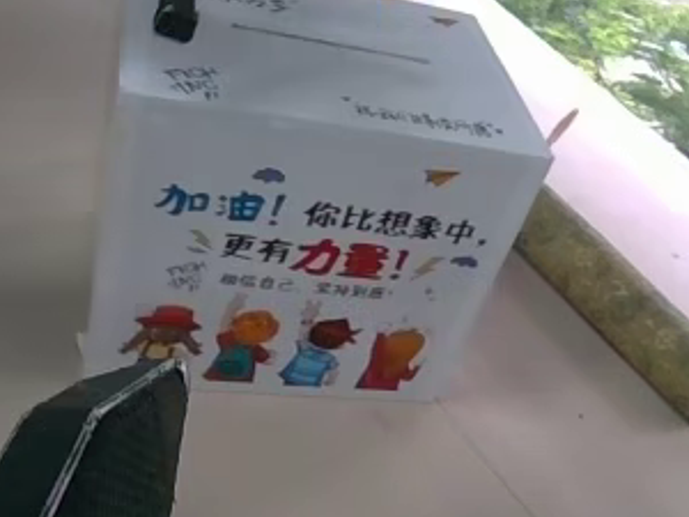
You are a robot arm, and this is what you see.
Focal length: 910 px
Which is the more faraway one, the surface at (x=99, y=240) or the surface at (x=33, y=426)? Seen from the camera, of the surface at (x=99, y=240) and the surface at (x=33, y=426) the further one is the surface at (x=99, y=240).
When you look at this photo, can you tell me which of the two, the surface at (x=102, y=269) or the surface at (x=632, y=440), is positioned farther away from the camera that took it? From the camera's viewpoint, the farther of the surface at (x=102, y=269) and the surface at (x=632, y=440) is the surface at (x=632, y=440).
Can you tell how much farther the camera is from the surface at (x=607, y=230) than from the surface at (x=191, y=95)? The surface at (x=607, y=230) sits deeper in the scene than the surface at (x=191, y=95), by 256mm.
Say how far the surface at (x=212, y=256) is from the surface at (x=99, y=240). The segment joining the surface at (x=212, y=256) and the surface at (x=99, y=240) has a length of 46mm.
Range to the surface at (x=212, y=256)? The depth of the surface at (x=212, y=256) is 381mm.
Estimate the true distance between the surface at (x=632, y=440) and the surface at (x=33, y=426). Straight-line distance, the surface at (x=632, y=440) to the surface at (x=33, y=426): 445mm.
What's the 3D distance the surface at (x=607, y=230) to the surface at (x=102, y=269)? The surface at (x=607, y=230) and the surface at (x=102, y=269) are 354mm apart.
